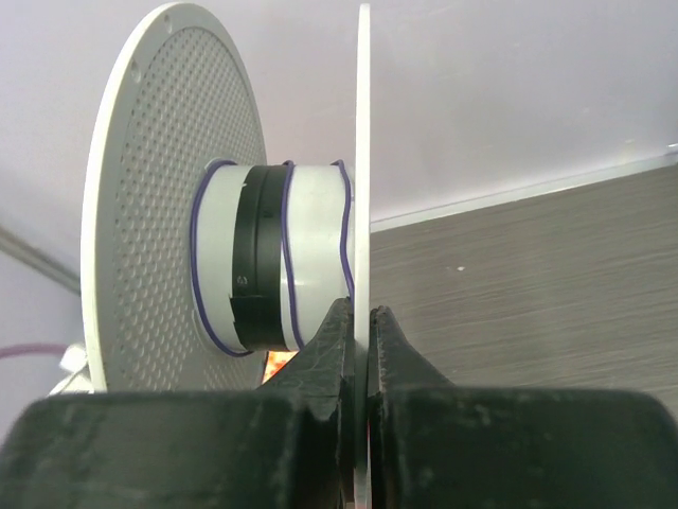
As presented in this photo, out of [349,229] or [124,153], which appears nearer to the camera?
[124,153]

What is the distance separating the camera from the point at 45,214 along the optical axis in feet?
2.733

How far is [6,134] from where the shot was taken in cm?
69.3

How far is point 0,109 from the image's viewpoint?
0.659 m

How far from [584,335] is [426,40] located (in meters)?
0.425

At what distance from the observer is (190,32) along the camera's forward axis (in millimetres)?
159

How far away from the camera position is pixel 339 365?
0.302ft

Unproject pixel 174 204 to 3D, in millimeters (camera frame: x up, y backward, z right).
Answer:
(16, -152, -53)

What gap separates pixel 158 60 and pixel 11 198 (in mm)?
828

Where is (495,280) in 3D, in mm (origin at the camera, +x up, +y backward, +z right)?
(-39, -665, 233)

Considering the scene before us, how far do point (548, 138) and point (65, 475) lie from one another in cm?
73.9

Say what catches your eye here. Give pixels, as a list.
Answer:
- thin purple cable (290, 270)

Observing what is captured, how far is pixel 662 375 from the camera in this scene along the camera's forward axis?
0.514m

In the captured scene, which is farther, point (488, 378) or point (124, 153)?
point (488, 378)

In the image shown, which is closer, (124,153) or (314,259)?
(124,153)

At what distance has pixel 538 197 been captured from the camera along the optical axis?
2.345 ft

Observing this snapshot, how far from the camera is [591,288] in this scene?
0.603m

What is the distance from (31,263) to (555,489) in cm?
106.0
